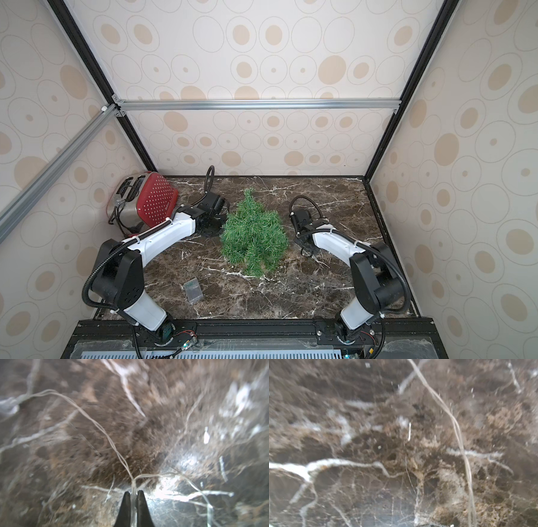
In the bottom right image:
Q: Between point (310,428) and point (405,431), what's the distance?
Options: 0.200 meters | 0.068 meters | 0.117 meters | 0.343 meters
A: 0.068 meters
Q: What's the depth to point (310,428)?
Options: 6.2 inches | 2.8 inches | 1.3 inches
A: 6.2 inches
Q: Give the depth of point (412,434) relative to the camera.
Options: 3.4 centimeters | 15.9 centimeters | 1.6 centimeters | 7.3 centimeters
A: 15.9 centimeters
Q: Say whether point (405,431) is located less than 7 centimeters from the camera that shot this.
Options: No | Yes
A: No
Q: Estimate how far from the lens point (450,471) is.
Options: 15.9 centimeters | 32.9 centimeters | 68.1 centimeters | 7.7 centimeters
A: 15.9 centimeters
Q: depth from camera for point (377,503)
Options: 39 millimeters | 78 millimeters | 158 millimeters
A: 158 millimeters
